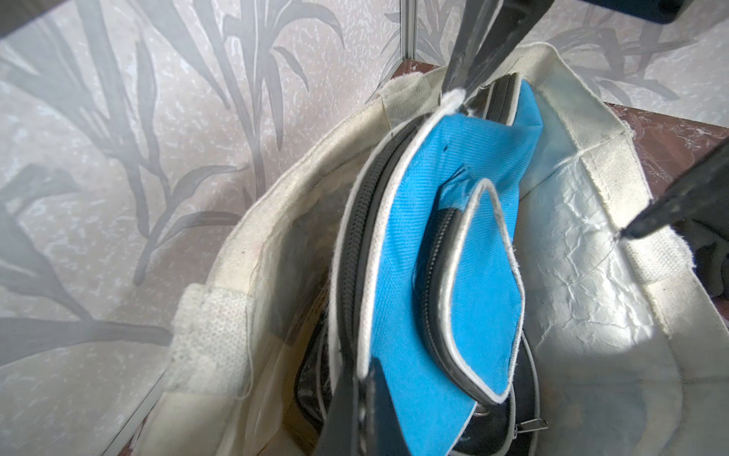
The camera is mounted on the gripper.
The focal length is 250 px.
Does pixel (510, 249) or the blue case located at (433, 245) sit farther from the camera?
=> pixel (510, 249)
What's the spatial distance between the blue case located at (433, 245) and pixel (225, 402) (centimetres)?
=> 11 cm
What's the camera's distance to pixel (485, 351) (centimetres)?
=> 14 cm
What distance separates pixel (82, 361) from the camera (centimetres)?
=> 31 cm
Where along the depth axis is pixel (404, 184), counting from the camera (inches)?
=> 4 in
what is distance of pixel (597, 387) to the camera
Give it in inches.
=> 8 in
